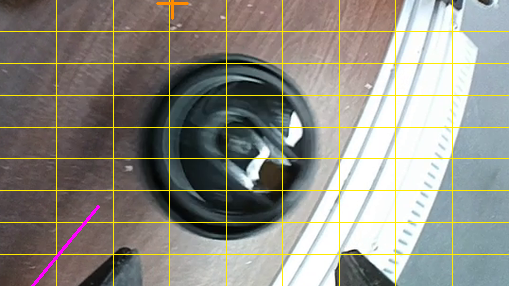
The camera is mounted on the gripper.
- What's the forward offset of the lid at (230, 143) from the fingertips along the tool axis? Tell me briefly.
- 2.0 in ahead.
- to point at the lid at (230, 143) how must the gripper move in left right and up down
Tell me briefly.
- 0.2 in to the left and 0.6 in up, roughly.
